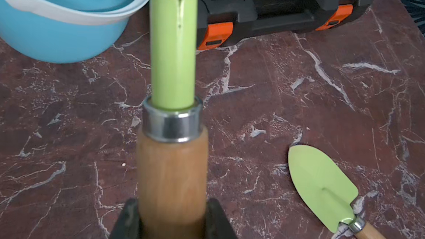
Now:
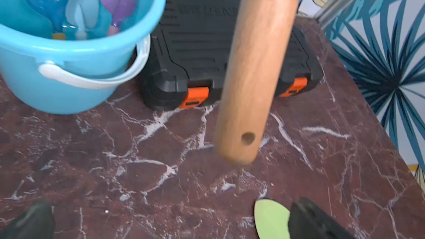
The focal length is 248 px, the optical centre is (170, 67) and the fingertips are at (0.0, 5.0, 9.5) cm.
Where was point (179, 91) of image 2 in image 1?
[198, 28]
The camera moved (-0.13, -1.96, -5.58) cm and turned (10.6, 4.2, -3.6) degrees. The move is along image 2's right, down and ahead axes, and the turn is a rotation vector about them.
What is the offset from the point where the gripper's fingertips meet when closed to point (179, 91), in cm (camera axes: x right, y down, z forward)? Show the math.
In image 1: (198, 28)
Lens distortion: small, but non-square pixels can throw off triangulation
Depth by eye ≈ 36.0 cm
Right of the camera ≈ 1.3 cm
Down from the camera ≈ 3.2 cm
From the fingertips = (right, down, depth) - fingertips = (1.3, 3.2, 36.0) - (0.0, 5.0, 9.5) = (1.3, -1.8, 26.5) cm
Between the fingers? no
